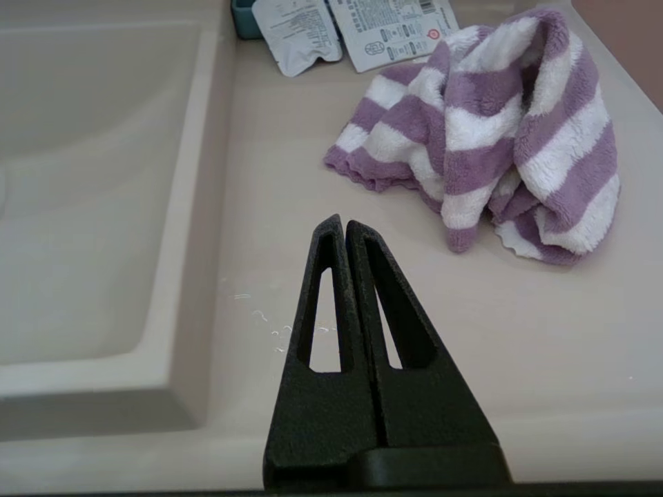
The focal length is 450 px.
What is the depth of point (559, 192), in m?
0.261
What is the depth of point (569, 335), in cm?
26.2
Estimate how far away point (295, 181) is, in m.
0.345
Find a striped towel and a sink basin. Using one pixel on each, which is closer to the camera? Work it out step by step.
Striped towel: at (478, 128), depth ~ 26.4 cm
Sink basin: at (52, 121), depth ~ 42.4 cm
Depths: 26.4 < 42.4
Closer to the camera: striped towel
